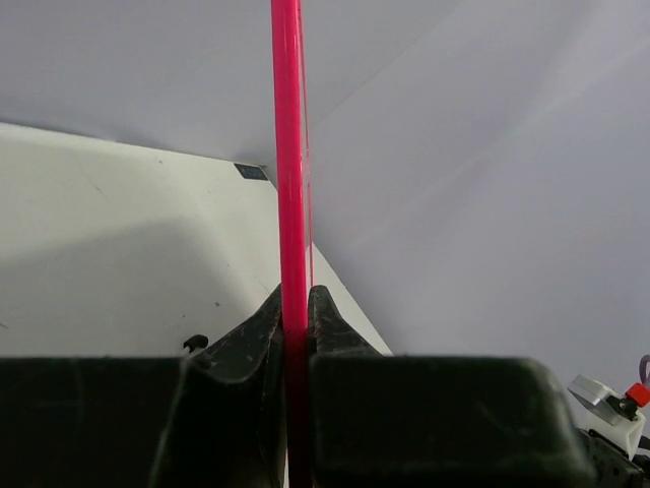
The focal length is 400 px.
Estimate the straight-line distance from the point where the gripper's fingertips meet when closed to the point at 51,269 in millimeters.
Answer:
237

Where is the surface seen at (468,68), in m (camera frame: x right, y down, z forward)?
(0.277, -0.328, 0.724)

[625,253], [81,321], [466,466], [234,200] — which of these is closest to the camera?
[466,466]

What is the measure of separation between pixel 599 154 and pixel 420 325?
441mm

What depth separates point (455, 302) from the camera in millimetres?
780

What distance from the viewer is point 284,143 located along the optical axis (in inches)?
3.70

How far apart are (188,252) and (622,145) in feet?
2.365

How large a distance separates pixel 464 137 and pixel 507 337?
0.387 meters

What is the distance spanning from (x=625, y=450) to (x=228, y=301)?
17.41 inches

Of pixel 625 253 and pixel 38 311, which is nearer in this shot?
pixel 38 311

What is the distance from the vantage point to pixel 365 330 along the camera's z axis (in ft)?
2.471

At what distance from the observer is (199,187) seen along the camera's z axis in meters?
0.551

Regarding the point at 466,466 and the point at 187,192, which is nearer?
the point at 466,466

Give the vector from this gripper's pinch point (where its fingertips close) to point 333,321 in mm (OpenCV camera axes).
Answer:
(10, 2, -46)

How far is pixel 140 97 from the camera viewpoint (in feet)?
1.398

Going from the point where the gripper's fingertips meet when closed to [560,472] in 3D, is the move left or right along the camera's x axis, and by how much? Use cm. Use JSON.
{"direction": "right", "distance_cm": 2.3}

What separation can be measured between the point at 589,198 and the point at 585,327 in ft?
0.768

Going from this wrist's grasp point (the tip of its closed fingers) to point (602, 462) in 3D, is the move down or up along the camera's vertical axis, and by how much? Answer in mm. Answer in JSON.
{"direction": "down", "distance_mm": 199}

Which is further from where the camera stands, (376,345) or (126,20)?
(376,345)

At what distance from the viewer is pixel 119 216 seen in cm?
38.3

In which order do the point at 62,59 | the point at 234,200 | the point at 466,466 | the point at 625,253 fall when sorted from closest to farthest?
the point at 466,466 < the point at 62,59 < the point at 234,200 < the point at 625,253

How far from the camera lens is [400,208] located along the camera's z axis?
0.788m

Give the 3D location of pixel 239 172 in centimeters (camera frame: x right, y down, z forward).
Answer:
(-13.8, -13.2, 70.1)

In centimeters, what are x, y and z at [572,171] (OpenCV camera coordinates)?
(44.9, -13.5, 69.6)

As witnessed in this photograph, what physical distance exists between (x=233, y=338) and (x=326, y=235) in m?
0.746

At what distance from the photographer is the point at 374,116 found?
2.562 feet

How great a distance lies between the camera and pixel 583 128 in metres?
0.683
